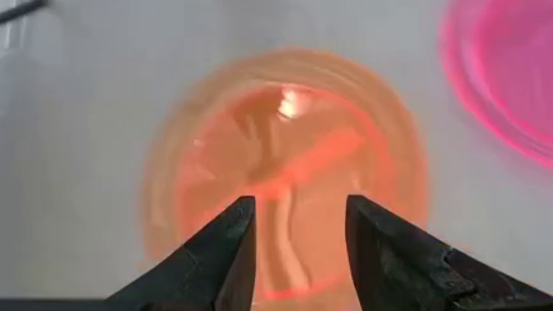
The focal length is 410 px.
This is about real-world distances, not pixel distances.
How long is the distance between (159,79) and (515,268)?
0.777 feet

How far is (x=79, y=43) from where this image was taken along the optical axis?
0.323m

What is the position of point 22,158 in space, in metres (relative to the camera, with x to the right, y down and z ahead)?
(-0.189, 0.002, 0.299)

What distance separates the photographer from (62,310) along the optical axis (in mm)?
35

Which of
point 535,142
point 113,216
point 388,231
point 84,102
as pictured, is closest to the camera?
point 388,231

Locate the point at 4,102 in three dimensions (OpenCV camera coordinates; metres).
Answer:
(-0.221, -0.043, 0.326)

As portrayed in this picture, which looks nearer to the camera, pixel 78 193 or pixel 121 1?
pixel 78 193

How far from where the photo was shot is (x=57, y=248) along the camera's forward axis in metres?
0.262

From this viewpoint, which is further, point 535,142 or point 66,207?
point 66,207

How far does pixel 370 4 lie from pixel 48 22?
10.66 inches

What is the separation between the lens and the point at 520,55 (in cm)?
21.4

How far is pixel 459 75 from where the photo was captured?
22.0 cm

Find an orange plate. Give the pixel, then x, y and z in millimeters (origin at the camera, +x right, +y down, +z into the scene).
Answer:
(284,175), at (5, 11, 231)

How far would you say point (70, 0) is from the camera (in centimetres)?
34.6

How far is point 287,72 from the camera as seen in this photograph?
0.834 ft

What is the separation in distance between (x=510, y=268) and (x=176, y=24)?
256 millimetres

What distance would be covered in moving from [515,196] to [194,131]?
0.180 m

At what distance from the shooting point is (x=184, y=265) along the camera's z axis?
0.068m
